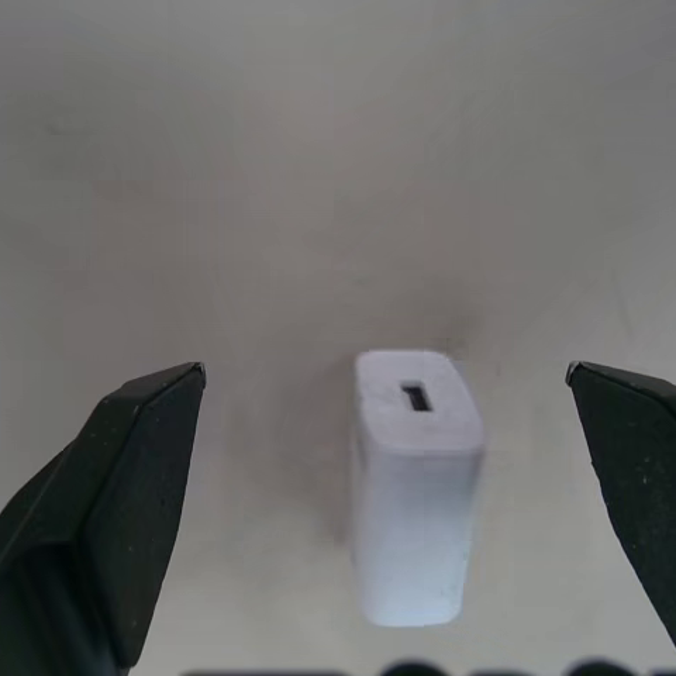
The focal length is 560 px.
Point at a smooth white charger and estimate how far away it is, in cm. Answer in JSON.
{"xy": [413, 487], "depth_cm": 9.5}
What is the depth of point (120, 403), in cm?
7.4
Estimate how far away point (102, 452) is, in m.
0.07
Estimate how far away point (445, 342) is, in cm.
12.3
